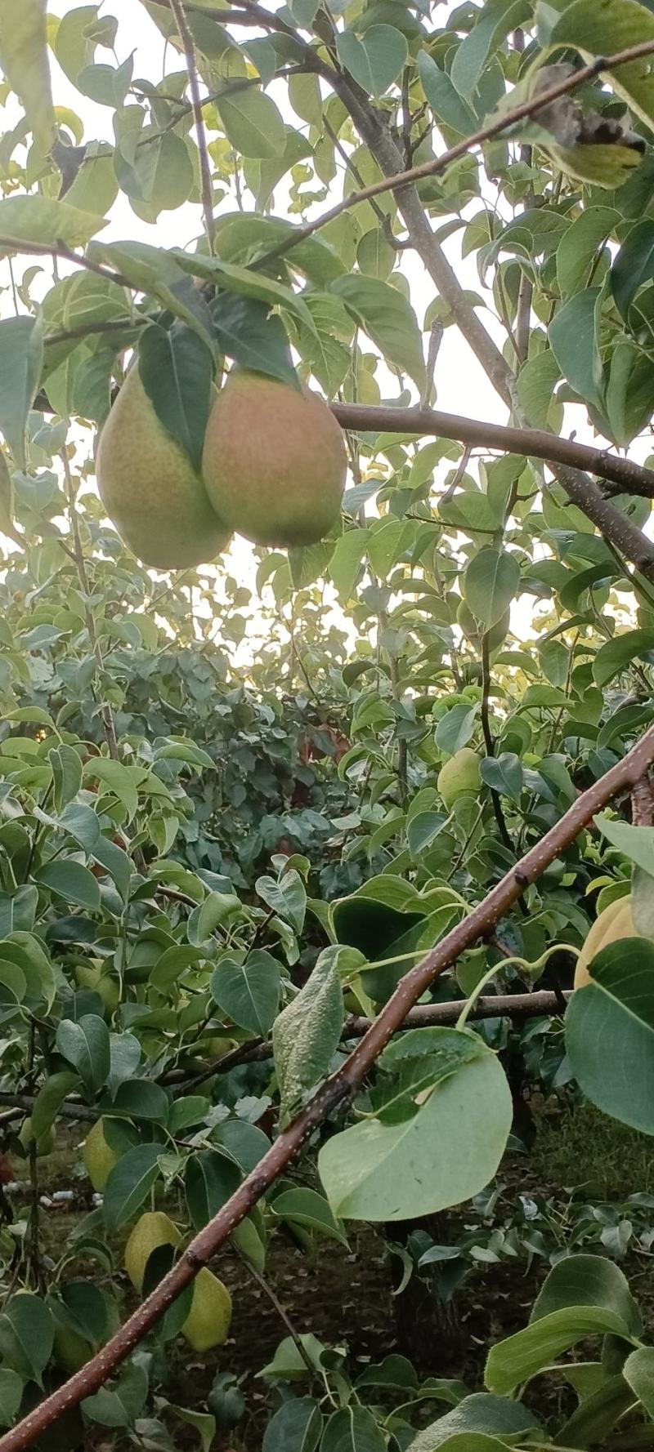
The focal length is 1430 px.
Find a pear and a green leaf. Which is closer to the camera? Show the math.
Pear: pixel (154, 487), depth ~ 71.9 cm
Green leaf: pixel (423, 1133), depth ~ 49.9 cm
Compare the depths: 49.9 < 71.9
Answer: green leaf
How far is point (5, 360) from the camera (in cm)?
60.7
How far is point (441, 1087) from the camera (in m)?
0.519
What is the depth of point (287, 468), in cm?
70.8
